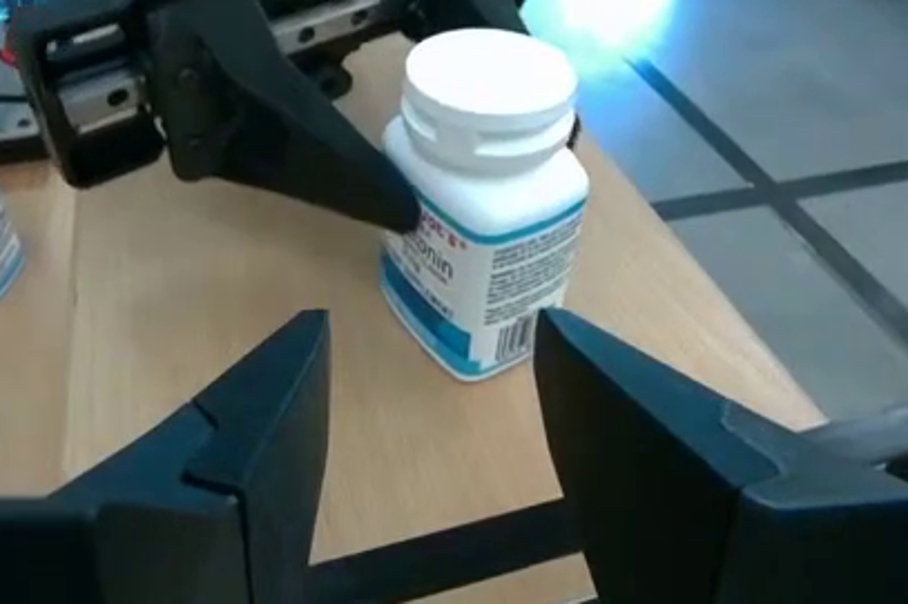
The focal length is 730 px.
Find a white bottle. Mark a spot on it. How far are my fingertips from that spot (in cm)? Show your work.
Where the fingertips would meet: at (451, 351), depth ≈ 10.9 cm
White bottle: at (478, 132), depth ≈ 15.4 cm
Ahead = object depth − fingertip depth = 15.4 − 10.9 = 4.5 cm
Right of the fingertips ≈ 1.0 cm
Down from the fingertips ≈ -3.8 cm
Total distance = √(ahead² + right² + down²) = √(4.5² + 1.0² + (-3.8)²) = 6.0 cm
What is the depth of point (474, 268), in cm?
17.1
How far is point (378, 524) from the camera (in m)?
0.169
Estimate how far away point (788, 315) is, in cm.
150.2
